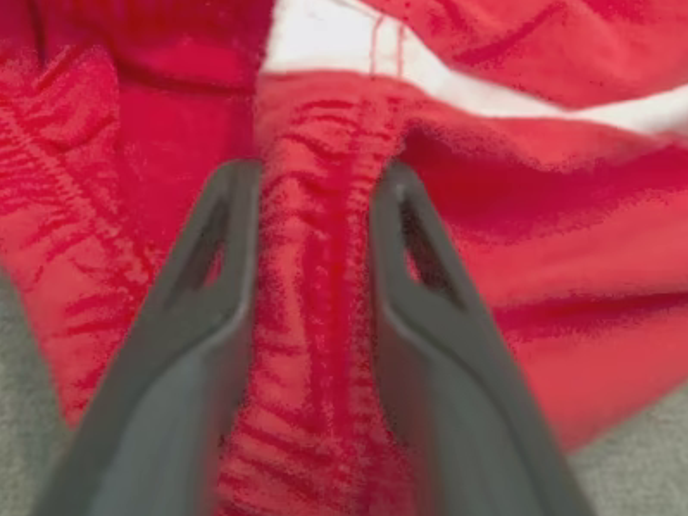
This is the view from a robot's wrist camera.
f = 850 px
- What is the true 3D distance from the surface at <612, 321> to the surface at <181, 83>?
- 3.5 inches
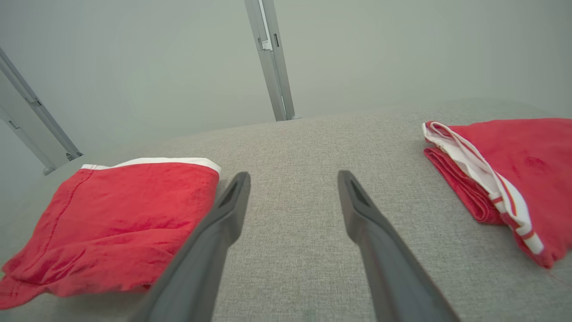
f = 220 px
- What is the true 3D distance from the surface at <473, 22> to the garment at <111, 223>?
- 31.3 inches
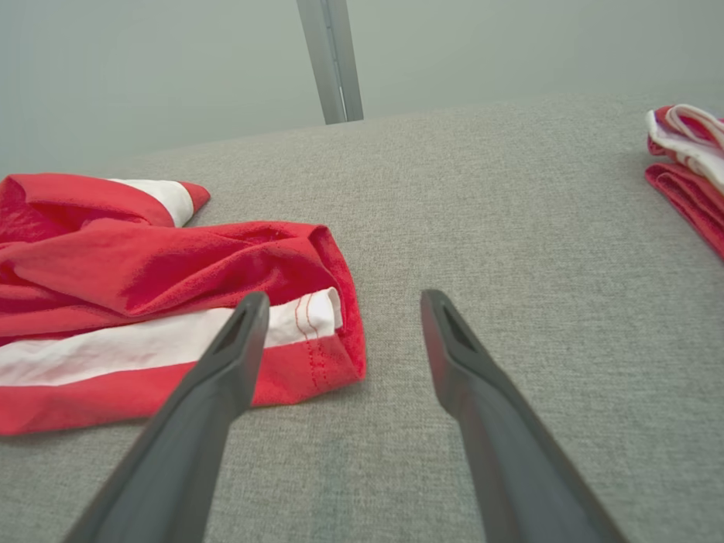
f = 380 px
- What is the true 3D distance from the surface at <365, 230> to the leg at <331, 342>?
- 4.0 inches
